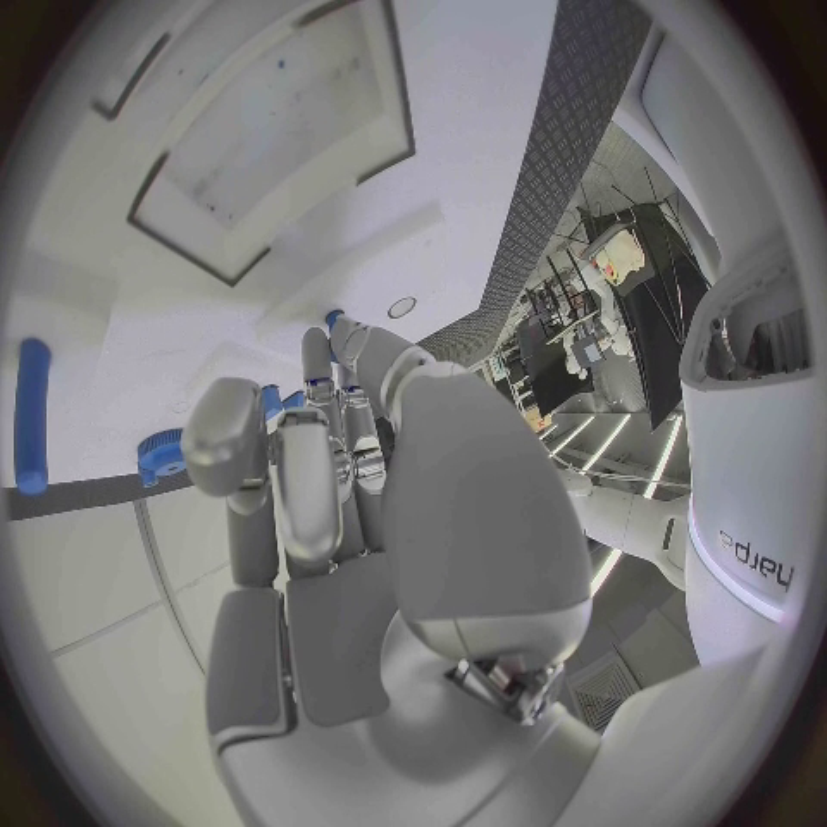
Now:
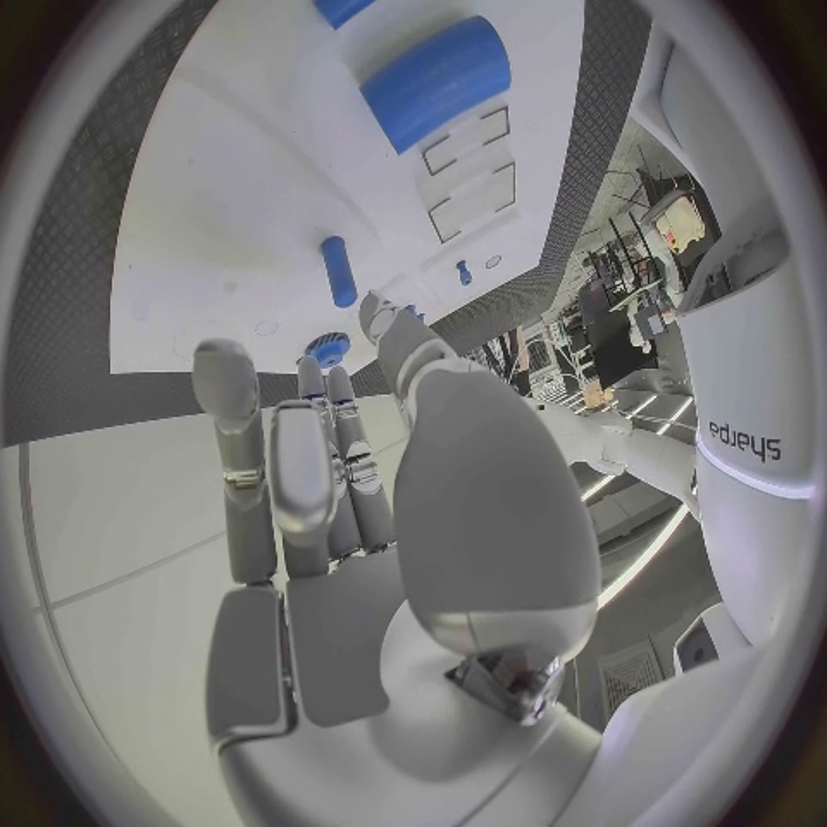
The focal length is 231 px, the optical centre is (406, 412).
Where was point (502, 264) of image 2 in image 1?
[418, 309]
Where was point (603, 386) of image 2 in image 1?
[543, 413]
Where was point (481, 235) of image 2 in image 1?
[368, 263]
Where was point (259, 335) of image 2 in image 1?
[63, 455]
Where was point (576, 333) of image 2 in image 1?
[514, 365]
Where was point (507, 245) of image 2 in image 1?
[427, 281]
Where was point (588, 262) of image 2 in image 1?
[525, 299]
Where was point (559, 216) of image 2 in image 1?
[514, 233]
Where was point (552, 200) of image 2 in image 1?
[507, 200]
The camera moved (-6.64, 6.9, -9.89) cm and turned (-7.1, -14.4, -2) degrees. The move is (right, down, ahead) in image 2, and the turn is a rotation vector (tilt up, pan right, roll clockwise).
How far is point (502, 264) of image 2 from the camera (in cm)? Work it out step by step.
Same point in image 1: (418, 309)
Lens distortion: too large to triangulate
Depth by eye ≈ 26.8 cm
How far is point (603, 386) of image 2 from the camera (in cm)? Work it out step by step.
Same point in image 1: (543, 413)
Lens distortion: too large to triangulate
Depth by eye ≈ 263.0 cm
